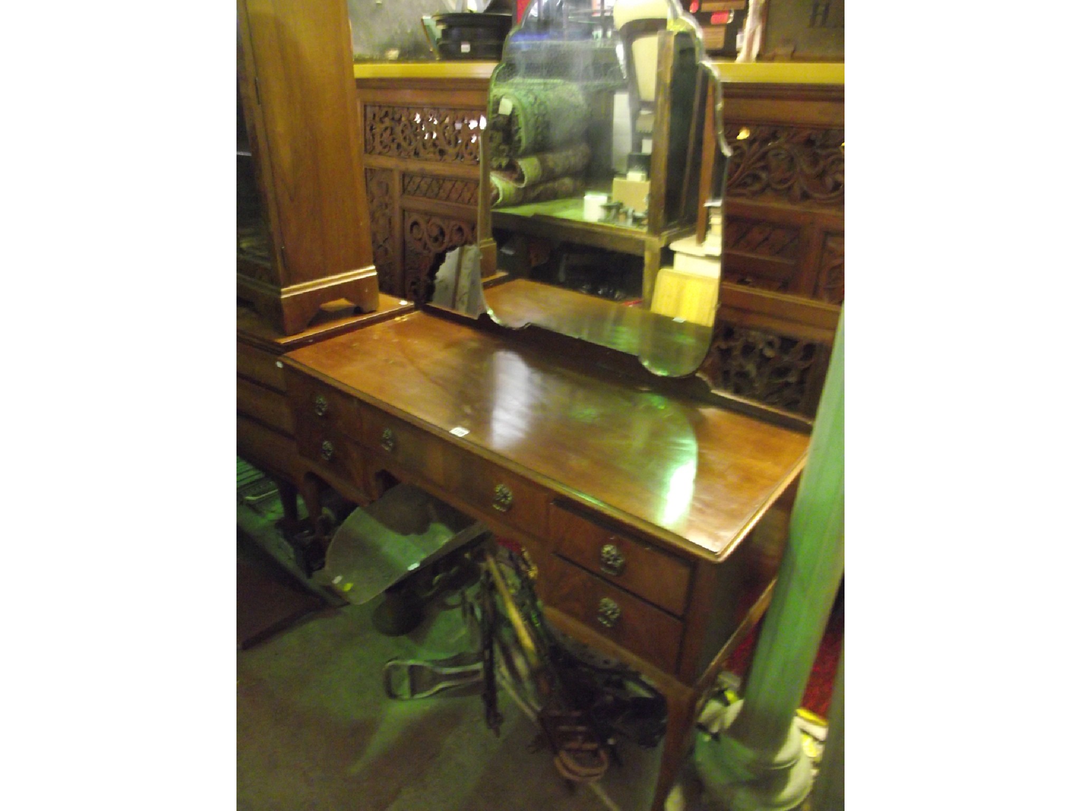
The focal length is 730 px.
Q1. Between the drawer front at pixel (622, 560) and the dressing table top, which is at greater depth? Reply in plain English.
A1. Of the drawer front at pixel (622, 560) and the dressing table top, the one sitting further away is the dressing table top.

